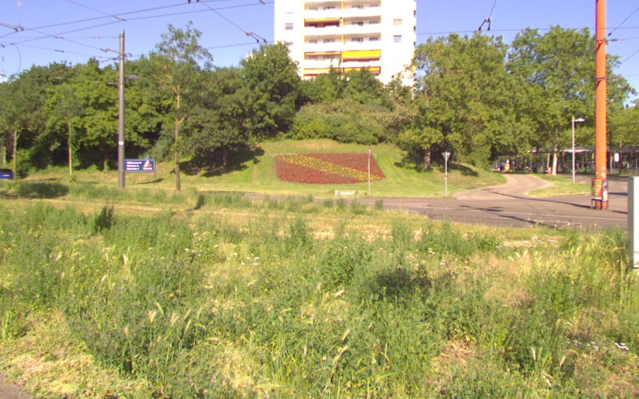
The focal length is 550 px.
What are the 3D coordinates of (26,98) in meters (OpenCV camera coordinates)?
(-19.90, -6.65, 36.56)

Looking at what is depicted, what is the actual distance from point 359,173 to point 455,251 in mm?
37303

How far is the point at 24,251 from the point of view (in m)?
7.23

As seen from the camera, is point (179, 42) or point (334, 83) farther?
point (334, 83)

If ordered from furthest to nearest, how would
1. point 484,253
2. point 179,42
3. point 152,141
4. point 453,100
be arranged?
point 152,141, point 453,100, point 179,42, point 484,253

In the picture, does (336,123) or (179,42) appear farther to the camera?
(336,123)

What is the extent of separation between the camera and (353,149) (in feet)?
172

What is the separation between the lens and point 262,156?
2002 inches

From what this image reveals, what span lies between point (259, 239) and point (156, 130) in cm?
4705

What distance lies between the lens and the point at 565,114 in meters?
69.1

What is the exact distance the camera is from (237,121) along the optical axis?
149 ft

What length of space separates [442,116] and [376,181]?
735cm

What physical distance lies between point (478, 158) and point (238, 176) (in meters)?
28.3

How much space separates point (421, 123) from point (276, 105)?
49.6ft

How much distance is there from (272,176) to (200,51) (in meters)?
22.6

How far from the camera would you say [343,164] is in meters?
48.1

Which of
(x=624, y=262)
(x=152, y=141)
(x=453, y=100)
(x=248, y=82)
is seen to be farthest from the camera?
(x=152, y=141)

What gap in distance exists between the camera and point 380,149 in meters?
52.9

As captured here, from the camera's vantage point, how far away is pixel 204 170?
161ft

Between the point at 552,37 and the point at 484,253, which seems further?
the point at 552,37

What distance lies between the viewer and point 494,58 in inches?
2929

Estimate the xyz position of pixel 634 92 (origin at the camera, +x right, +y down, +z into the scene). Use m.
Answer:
(39.96, -13.31, 70.14)

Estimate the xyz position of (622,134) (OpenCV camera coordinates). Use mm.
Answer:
(43460, -9128, 79801)
